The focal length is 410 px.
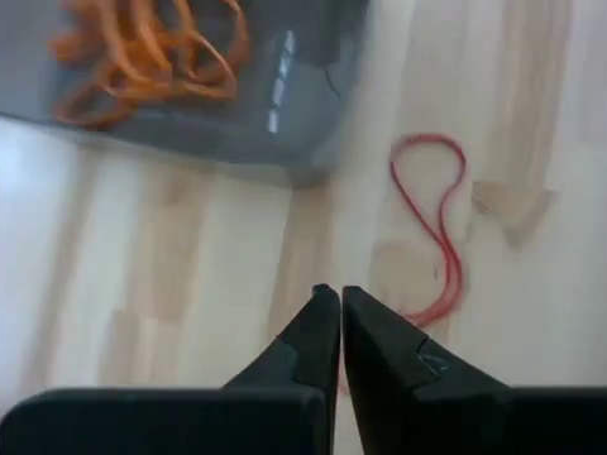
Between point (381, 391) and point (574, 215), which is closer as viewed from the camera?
point (381, 391)

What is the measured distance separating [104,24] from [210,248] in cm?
13.4

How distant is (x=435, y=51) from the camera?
217 millimetres

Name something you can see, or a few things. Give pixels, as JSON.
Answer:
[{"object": "loose red rubber band", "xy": [433, 225]}]

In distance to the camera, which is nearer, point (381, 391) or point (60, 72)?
point (381, 391)

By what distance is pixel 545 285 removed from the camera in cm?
19.9

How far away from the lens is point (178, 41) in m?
0.22

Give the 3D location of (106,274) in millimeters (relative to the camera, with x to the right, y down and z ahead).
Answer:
(-109, 26, 226)

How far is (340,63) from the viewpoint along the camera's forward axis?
22.1cm

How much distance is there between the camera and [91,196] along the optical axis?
0.23 meters

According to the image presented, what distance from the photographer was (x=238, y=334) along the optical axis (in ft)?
0.70

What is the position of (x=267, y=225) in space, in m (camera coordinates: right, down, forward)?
(-0.019, -0.001, 0.218)

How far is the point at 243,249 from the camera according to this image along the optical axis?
0.715 ft

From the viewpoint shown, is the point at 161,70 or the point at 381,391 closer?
the point at 381,391

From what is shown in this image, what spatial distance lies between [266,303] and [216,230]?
4.7cm

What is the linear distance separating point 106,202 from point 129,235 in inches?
0.93

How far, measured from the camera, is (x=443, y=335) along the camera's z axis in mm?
202

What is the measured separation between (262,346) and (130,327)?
0.07m
